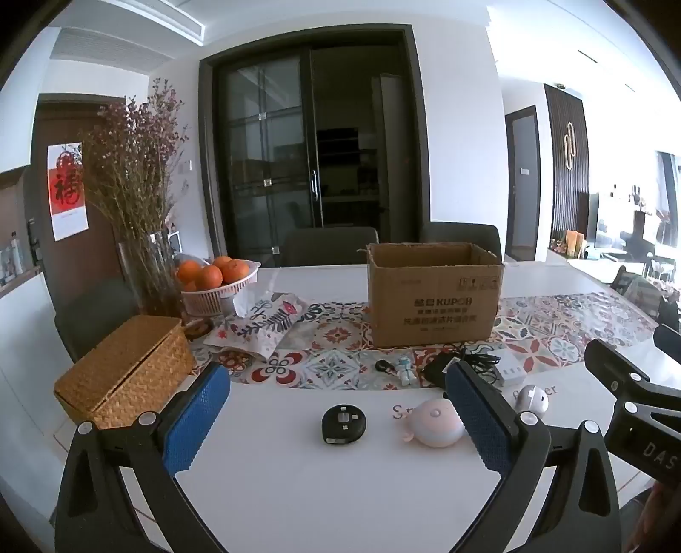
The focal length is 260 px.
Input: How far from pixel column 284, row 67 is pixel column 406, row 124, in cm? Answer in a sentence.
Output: The distance of pixel column 406, row 124 from pixel column 284, row 67 is about 98 cm.
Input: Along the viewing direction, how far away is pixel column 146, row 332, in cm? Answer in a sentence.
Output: Pixel column 146, row 332 is at a depth of 36 cm.
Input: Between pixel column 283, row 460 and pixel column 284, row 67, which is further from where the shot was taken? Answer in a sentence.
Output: As for pixel column 284, row 67 and pixel column 283, row 460, the farther away is pixel column 284, row 67.
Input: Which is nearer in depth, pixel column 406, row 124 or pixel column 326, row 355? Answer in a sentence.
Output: Of pixel column 406, row 124 and pixel column 326, row 355, the lower depth value goes to pixel column 326, row 355.
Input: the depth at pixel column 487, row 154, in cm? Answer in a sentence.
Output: Pixel column 487, row 154 appears at a camera distance of 137 cm.
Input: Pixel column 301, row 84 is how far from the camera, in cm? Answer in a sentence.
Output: The z-distance from the camera to pixel column 301, row 84 is 139 cm.
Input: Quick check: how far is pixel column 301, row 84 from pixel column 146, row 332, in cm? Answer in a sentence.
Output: The 3D distance between pixel column 301, row 84 and pixel column 146, row 332 comes to 182 cm.
